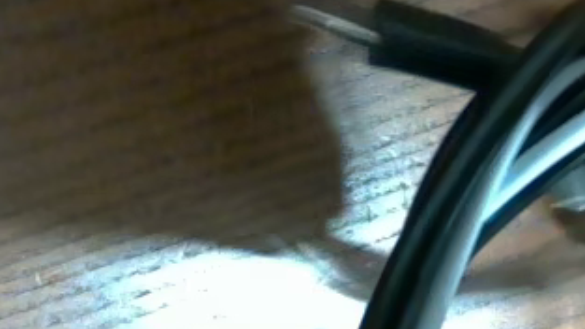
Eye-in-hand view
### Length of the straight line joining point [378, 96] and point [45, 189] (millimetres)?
54

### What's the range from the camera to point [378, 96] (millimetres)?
101

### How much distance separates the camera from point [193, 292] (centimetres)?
11.1

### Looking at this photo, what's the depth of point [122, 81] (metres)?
0.093

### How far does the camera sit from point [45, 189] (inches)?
3.9

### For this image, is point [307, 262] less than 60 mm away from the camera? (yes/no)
No.

